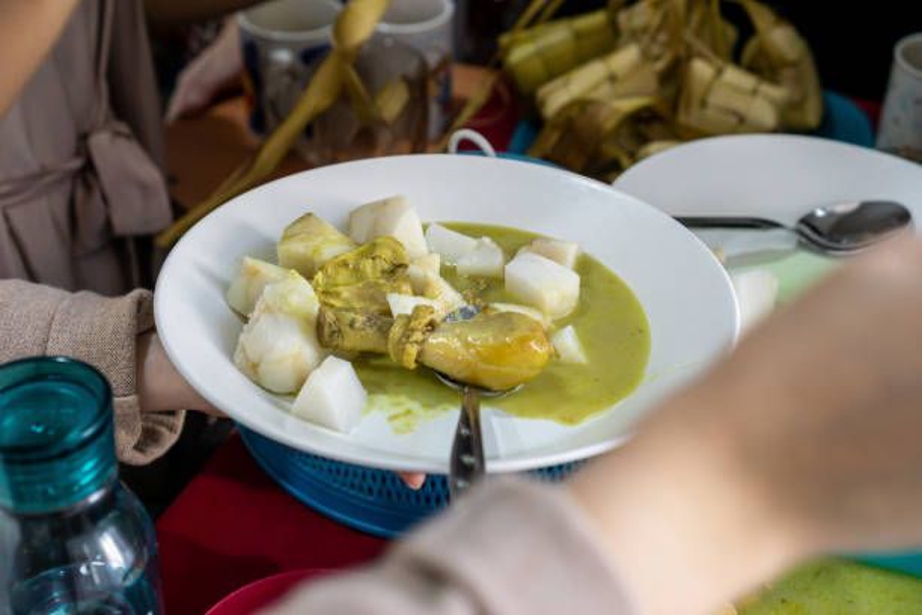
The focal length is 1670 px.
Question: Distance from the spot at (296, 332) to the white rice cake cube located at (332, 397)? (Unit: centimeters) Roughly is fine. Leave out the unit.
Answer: 5

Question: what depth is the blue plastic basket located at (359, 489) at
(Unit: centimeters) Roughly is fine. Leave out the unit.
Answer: 78

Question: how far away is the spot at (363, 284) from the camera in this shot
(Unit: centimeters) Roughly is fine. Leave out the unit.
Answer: 79

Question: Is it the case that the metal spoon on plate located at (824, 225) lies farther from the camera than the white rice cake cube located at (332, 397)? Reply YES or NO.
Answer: YES

